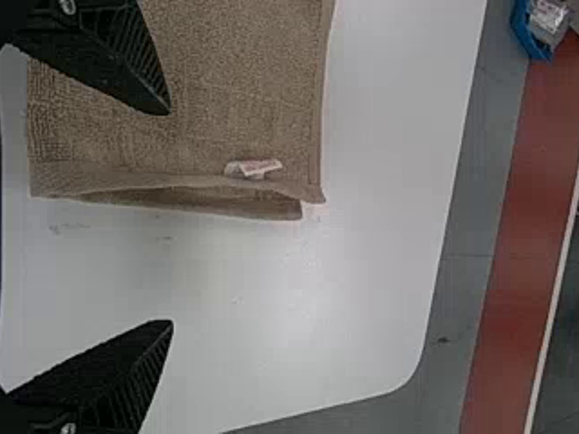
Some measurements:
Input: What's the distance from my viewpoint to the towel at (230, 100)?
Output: about 0.255 m
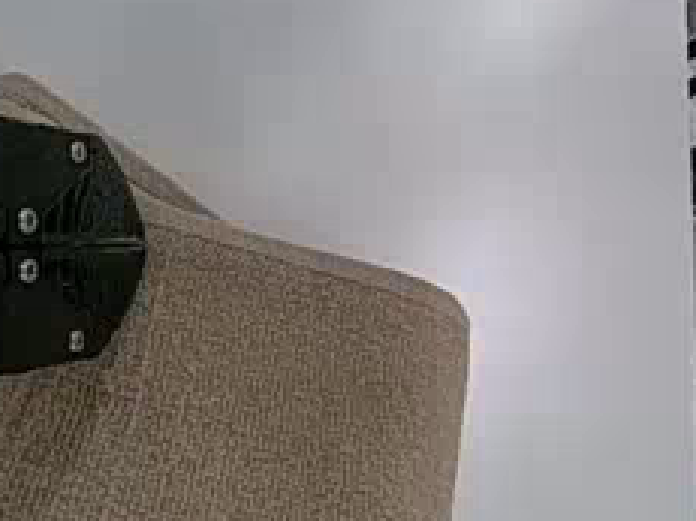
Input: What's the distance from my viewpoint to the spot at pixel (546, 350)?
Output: about 0.338 m
